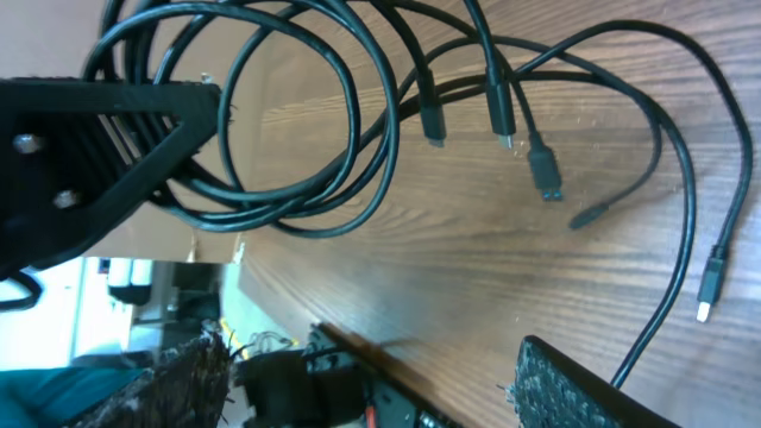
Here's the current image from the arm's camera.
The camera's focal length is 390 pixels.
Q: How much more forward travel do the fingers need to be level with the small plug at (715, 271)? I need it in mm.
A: 133
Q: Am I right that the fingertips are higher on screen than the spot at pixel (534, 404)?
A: yes
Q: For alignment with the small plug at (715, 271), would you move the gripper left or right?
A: right
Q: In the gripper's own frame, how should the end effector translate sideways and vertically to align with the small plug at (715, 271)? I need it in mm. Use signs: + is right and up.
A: (212, -63)
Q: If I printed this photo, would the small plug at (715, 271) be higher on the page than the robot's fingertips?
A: yes
